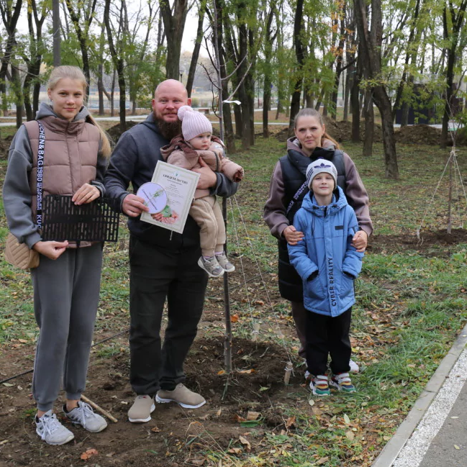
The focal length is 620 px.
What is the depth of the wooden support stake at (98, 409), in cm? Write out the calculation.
Edge pixels: (81, 396), (117, 421)
True span: about 27.8 cm
Span in the image = sqrt((117 - 81)^2 + (421 - 396)^2) = 44 px
Depth = focal length * true span / span in the image = 620 * 27.8 / 44 = 391.7 cm
